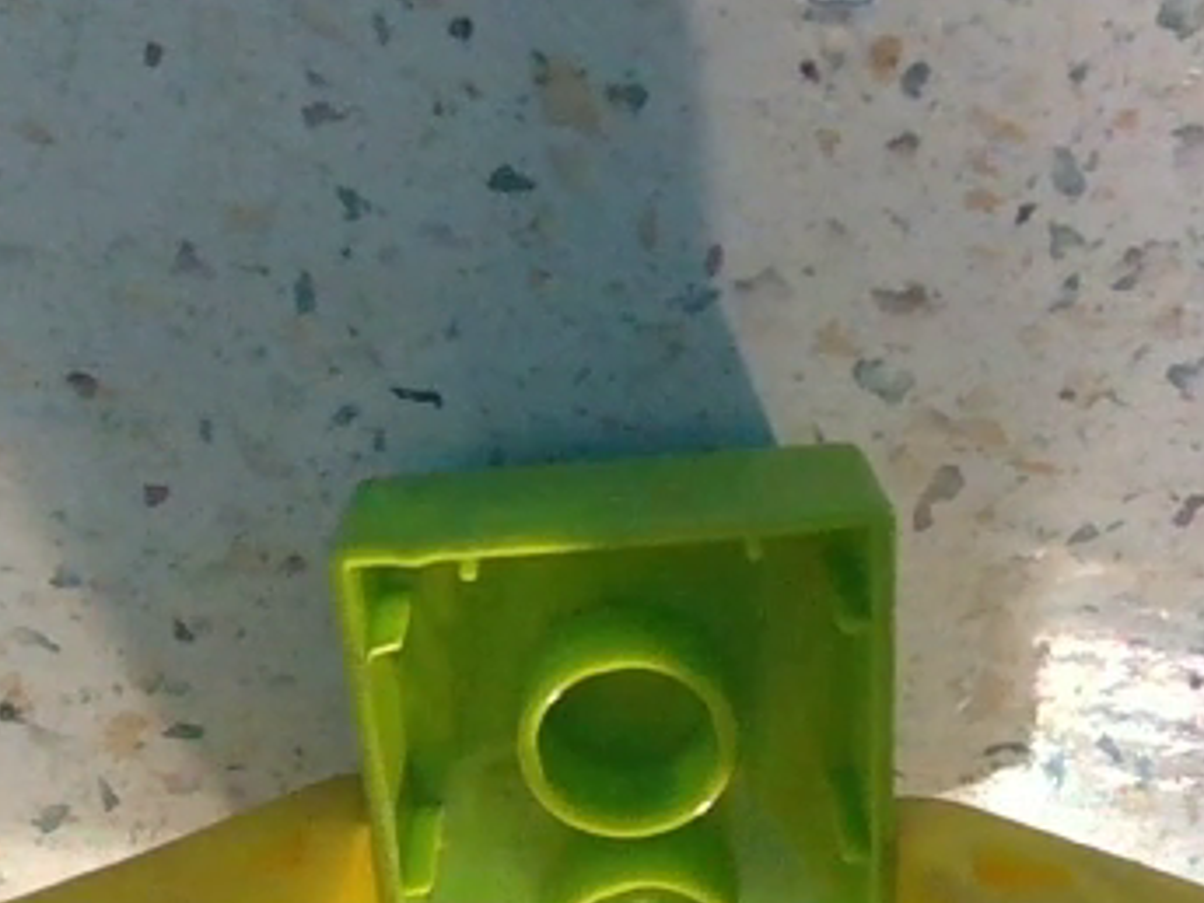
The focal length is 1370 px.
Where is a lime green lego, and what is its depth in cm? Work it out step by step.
Location: (617, 663)
Edge pixels: (376, 827), (890, 827)
Apparent size = 890 - 376 = 514 px
Actual size ≈ 3.1 cm
Distance = focal length · actual size / apparent size = 1370 · 3.1 / 514 = 8.3 cm
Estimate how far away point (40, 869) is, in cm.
9.8
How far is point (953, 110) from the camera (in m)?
0.082
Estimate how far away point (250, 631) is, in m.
0.092
